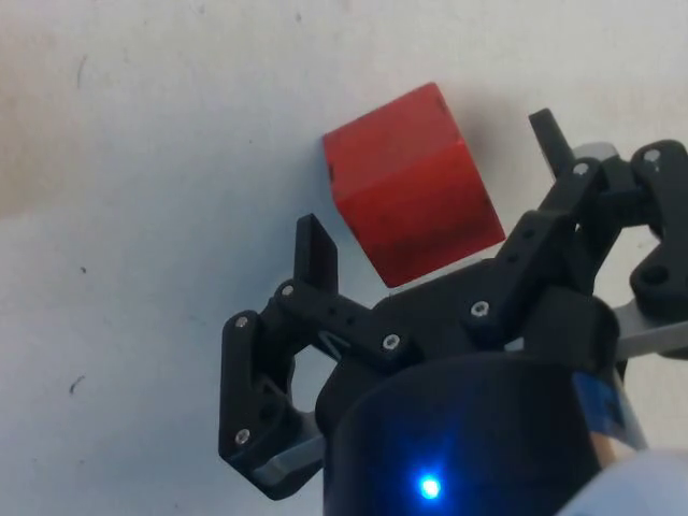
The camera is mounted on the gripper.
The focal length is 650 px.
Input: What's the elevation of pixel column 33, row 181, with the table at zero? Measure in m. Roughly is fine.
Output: About 0.00 metres
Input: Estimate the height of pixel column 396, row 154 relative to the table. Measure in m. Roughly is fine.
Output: About 0.04 metres
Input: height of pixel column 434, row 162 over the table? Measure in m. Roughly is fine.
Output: About 0.05 metres
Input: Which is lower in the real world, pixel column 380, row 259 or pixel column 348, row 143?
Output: Pixel column 348, row 143
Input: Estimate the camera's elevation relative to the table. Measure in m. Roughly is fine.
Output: About 0.24 metres
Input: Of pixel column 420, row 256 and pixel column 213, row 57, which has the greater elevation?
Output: Pixel column 420, row 256
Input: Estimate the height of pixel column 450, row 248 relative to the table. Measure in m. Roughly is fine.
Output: About 0.05 metres
